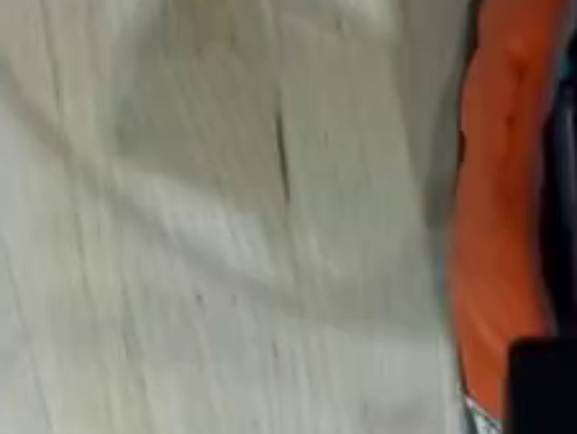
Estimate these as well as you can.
From the camera, how far is the point at (411, 412)? Answer in a sentence.
The distance between the lens and the point at (411, 412) is 33.4 cm.
depth of the point at (375, 47)
Answer in a sentence.
Looking through the camera, the point at (375, 47) is about 29.3 cm away.
Estimate, in the real 3D scene, the distance from the point at (411, 412) to the point at (452, 412). Answer in a sentence.
The distance from the point at (411, 412) to the point at (452, 412) is 1.5 cm.
I want to know how far the point at (6, 129) is from the camera. Answer in a sentence.
The point at (6, 129) lies at roughly 31.4 cm from the camera.
Estimate how far from the lens the point at (367, 337) is. Answer in a sentence.
Relative to the camera, the point at (367, 337) sits at a depth of 32.6 cm.
For this image, determine the depth of the point at (452, 412). Answer in a sentence.
The point at (452, 412) appears at a camera distance of 33.3 cm.
Say the depth of the point at (316, 183). Answer in a sentence.
The distance from the camera to the point at (316, 183) is 31.0 cm.
